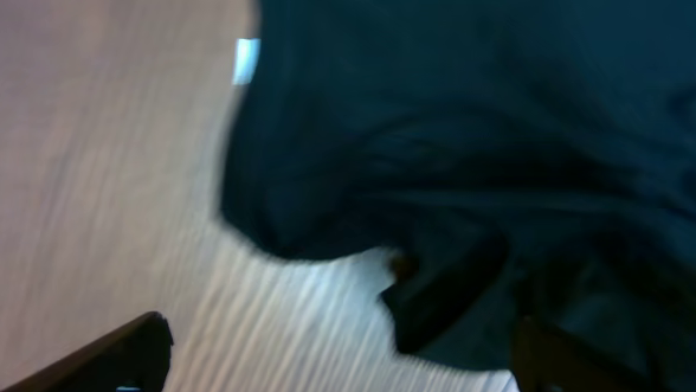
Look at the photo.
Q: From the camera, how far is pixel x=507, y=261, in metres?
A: Pixel x=507, y=261 has a depth from the camera of 0.203 metres.
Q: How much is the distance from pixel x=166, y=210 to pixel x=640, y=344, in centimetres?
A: Pixel x=640, y=344 lies at a distance from pixel x=166, y=210 of about 27.0 centimetres.
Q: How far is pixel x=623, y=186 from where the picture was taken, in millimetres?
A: Pixel x=623, y=186 is at a depth of 193 millimetres.
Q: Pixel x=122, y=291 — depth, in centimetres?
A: Pixel x=122, y=291 appears at a camera distance of 24.1 centimetres.
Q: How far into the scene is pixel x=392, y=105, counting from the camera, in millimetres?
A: Along the camera's viewing axis, pixel x=392, y=105 is 210 millimetres out.
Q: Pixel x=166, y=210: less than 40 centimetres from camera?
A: Yes.
